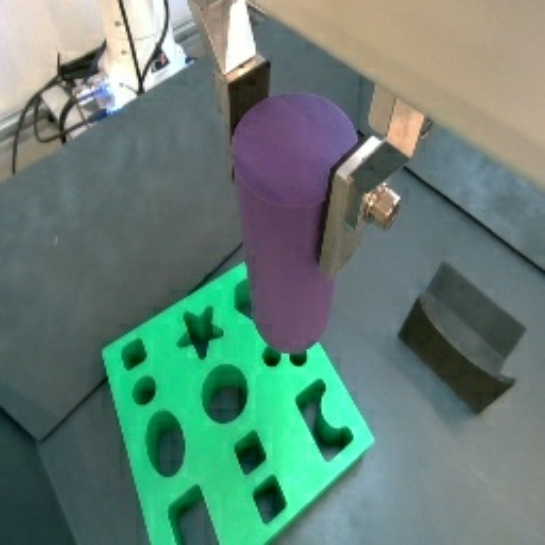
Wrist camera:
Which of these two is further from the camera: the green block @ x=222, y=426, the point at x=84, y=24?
the point at x=84, y=24
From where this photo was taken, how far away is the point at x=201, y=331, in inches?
The point at x=201, y=331 sits about 17.3 inches away.
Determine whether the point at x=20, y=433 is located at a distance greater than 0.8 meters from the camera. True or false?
false
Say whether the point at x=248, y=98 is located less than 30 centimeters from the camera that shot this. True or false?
true
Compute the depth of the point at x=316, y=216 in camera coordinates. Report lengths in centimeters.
The depth is 12.1 centimeters.
